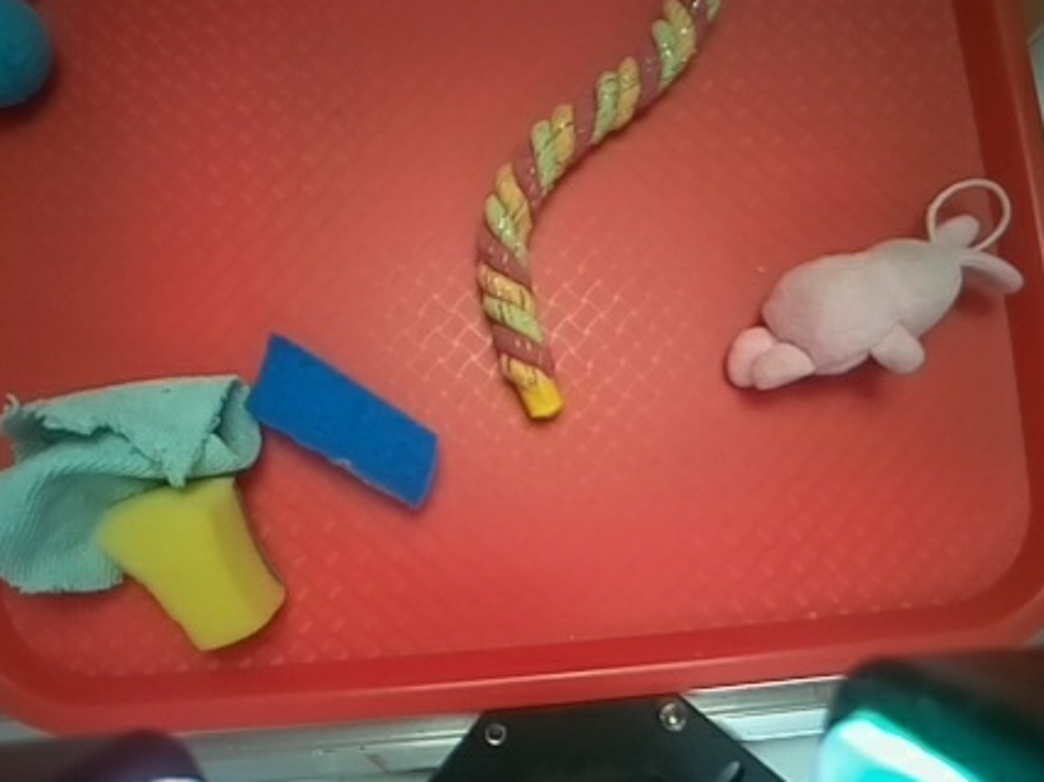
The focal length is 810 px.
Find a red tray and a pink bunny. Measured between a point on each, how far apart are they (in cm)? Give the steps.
Red tray: at (770, 533), depth ≈ 31.3 cm
Pink bunny: at (856, 312), depth ≈ 28.9 cm
Gap in the image plane ≈ 8.5 cm
Depth gap = 31.3 - 28.9 = 2.4 cm
Total distance = √(gap in the image plane² + depth gap²) = √(8.5² + 2.4²) = 8.8 cm
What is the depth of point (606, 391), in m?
0.316
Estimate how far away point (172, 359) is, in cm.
31.4
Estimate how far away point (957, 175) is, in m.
0.320
